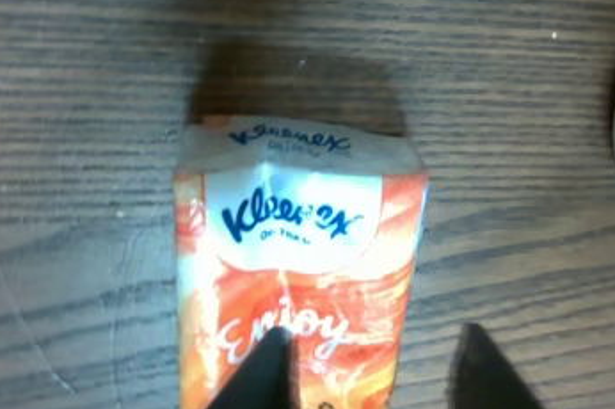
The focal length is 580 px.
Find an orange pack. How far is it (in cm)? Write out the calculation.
Location: (299, 191)
Opposite edges: (179, 273), (410, 277)
Apparent span = sqrt((410 - 179)**2 + (277 - 273)**2) = 231 px
Actual span ~ 4.8 cm
Distance = focal length * actual span / apparent span = 580 * 4.8 / 231 = 12.1 cm
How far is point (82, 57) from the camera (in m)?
0.122
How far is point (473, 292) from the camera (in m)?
0.164
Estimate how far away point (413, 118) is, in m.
0.140
